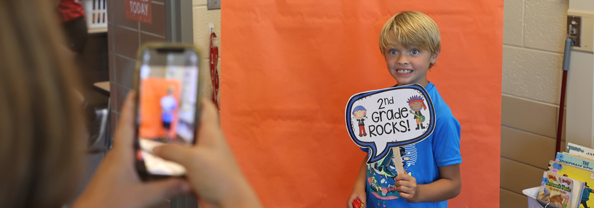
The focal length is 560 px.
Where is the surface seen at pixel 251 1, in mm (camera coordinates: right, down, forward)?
(-109, -245, 1343)

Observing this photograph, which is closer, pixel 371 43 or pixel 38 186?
pixel 38 186

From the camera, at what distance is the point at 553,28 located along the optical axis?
1.81 m

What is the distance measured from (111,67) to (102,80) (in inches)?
87.6

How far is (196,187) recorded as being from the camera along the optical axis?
423 millimetres

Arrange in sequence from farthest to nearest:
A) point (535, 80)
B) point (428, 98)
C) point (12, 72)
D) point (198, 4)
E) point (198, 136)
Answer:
point (535, 80), point (198, 4), point (428, 98), point (198, 136), point (12, 72)

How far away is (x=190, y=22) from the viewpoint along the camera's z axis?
1.57 meters

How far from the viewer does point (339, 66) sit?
141cm

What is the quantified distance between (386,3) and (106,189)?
1070 mm

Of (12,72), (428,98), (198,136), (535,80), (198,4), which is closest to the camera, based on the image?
(12,72)

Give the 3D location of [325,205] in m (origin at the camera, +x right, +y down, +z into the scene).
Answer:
(0.07, 0.27, 1.48)

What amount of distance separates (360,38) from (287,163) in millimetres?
366

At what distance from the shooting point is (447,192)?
1.25 m

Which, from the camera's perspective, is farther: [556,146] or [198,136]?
[556,146]

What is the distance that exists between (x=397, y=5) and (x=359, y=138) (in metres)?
0.35

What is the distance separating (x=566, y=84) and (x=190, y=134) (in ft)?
5.32

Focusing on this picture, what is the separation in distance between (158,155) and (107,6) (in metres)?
1.59

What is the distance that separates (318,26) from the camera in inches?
54.4

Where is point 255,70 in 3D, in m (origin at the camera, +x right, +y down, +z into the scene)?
(-0.10, -0.08, 1.39)

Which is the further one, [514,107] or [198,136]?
[514,107]

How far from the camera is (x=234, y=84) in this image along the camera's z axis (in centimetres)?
140

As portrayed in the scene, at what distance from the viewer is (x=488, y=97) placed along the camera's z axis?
1.43m

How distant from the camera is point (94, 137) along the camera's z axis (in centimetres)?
344
